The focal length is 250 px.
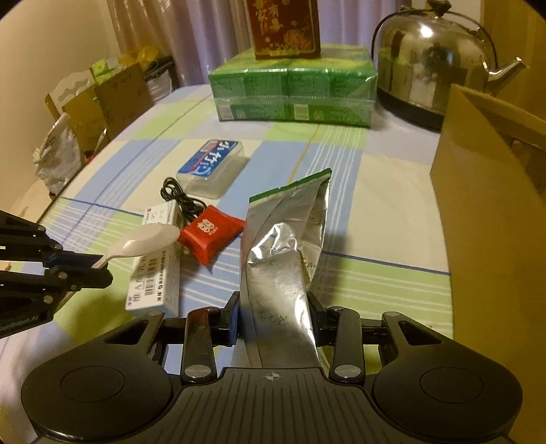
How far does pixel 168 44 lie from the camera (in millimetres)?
1170

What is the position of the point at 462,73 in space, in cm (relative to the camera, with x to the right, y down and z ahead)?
(31.7, -27.0, 26.7)

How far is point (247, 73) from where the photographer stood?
0.338 meters

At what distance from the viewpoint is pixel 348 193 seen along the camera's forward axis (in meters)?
0.276

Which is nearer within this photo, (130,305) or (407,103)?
(130,305)

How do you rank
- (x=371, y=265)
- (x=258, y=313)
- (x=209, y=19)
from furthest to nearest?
1. (x=209, y=19)
2. (x=371, y=265)
3. (x=258, y=313)

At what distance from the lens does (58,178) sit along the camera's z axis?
81.7 centimetres

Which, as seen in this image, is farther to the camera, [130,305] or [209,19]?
[209,19]

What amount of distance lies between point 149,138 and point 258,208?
40.3 centimetres

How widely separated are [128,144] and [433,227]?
52.8 cm

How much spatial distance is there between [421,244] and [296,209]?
0.162 m

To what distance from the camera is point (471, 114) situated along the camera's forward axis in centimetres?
15.0

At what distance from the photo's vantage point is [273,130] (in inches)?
14.91

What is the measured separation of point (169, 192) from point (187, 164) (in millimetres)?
47

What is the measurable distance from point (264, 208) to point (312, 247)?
0.123 ft

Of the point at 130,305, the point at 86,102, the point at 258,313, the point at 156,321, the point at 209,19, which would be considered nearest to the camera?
the point at 156,321

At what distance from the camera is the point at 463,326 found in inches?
5.80

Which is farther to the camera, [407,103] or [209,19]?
[209,19]

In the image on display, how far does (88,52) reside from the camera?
107.9 centimetres

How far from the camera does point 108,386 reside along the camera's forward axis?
0.142ft

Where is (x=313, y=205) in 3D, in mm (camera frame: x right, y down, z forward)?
(23, -17, 136)

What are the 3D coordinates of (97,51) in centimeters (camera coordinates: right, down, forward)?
(-123.6, -132.1, 113.7)

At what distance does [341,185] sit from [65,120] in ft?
3.778
